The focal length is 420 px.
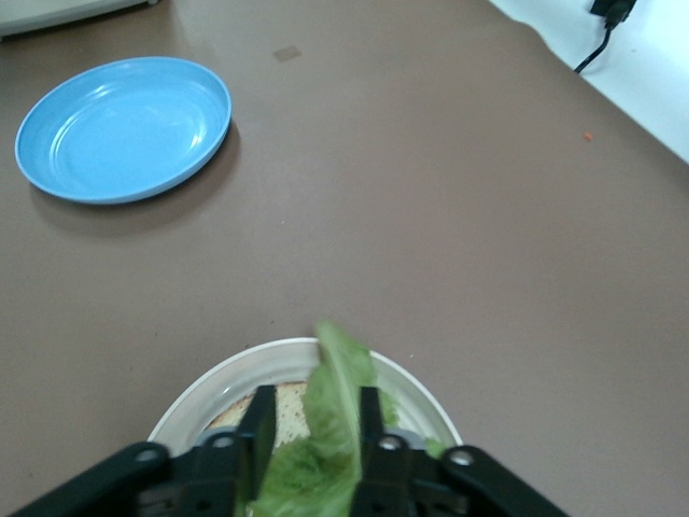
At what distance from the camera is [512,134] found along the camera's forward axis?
0.419m

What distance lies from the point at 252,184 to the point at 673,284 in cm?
36.2

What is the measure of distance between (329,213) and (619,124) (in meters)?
0.319

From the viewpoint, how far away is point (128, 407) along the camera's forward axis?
0.279 m

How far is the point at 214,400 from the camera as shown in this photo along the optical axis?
26.5 centimetres

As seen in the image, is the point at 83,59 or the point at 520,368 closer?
the point at 520,368

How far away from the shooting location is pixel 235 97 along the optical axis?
1.475ft

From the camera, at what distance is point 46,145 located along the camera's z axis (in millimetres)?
396

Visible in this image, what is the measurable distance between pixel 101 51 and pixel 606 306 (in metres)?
0.598

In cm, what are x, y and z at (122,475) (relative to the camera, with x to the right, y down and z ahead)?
(-5.6, 5.3, 10.2)

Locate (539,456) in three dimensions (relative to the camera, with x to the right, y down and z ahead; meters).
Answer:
(0.123, 0.125, 0.263)

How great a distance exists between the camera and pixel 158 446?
11.5 cm

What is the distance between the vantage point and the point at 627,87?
46.2 centimetres

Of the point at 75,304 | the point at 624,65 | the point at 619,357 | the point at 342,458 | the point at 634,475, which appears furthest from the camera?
the point at 624,65

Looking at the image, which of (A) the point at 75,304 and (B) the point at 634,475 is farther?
(A) the point at 75,304

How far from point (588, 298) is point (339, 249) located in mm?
199

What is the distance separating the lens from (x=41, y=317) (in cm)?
31.4

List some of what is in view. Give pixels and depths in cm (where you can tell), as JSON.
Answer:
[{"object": "leaf", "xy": [335, 404], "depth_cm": 23.9}, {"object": "bread", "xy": [283, 409]}]
